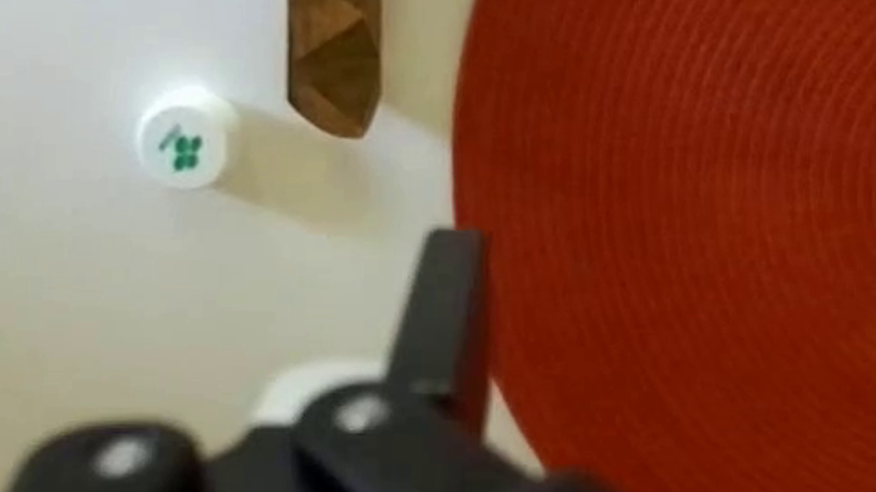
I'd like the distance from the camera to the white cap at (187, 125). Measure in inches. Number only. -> 16.3
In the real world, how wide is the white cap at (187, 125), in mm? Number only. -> 30
